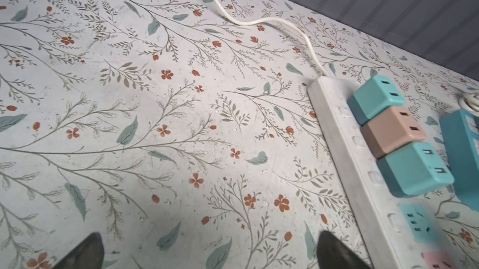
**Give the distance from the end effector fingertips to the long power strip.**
I'd put it at 8.9 inches.

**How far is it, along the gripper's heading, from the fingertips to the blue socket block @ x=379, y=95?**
It's 6.9 inches.

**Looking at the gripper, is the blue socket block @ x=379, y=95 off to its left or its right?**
Right, judging by the image.

